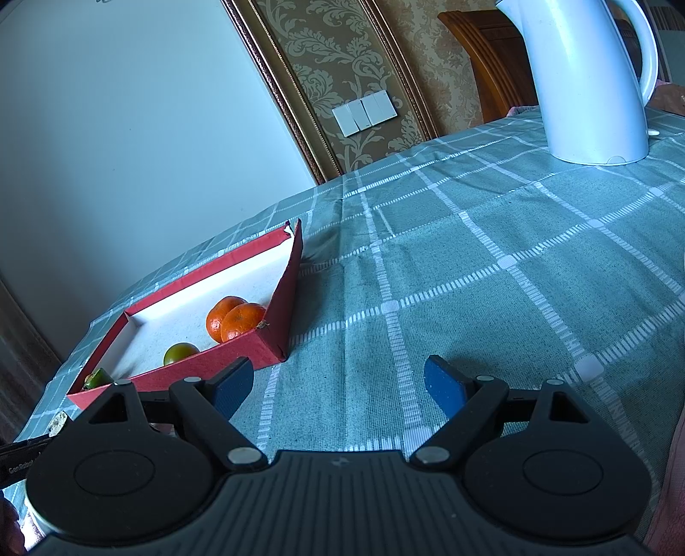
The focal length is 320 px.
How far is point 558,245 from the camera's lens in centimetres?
18.9

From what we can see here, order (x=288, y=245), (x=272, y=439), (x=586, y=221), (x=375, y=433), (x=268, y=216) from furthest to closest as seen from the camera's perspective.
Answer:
(x=268, y=216)
(x=288, y=245)
(x=586, y=221)
(x=272, y=439)
(x=375, y=433)

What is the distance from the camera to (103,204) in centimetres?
78.1

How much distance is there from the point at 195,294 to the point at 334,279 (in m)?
0.219

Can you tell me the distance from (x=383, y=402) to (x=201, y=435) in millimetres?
113

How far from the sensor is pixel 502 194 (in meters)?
0.285

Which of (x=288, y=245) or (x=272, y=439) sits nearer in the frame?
(x=272, y=439)

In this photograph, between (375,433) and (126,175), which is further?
(126,175)

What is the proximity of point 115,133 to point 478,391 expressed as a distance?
1071 mm

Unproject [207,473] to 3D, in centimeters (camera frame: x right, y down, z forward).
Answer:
(-2.5, 3.5, 4.9)

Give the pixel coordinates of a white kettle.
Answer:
(590, 80)

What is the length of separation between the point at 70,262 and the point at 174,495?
3.878 feet

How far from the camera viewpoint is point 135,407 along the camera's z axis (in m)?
0.066

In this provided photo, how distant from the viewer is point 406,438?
135mm

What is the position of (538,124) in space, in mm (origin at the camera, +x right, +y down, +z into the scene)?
(357, -290, 440)

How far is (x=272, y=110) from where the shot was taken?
0.805 m

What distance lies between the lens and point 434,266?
0.238m

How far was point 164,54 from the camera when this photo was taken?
2.124 ft
